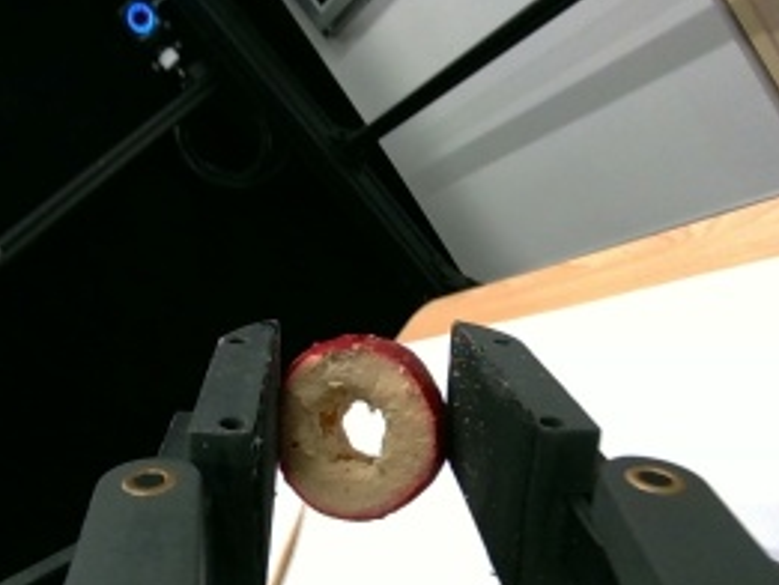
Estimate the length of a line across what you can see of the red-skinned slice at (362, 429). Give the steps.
Real size: about 3.1 cm
Opposite edges: (362, 335), (362, 517)
Apparent size = 517 - 335 = 182 px
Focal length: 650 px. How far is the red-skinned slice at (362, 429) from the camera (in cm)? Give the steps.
Depth = focal length * real size / apparent size = 650 * 3.1 / 182 = 11.1 cm
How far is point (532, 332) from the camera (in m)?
0.458
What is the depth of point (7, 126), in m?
1.268
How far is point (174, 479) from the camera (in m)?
0.071
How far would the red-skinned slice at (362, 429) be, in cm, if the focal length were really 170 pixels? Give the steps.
Depth = focal length * real size / apparent size = 170 * 3.1 / 182 = 2.9 cm
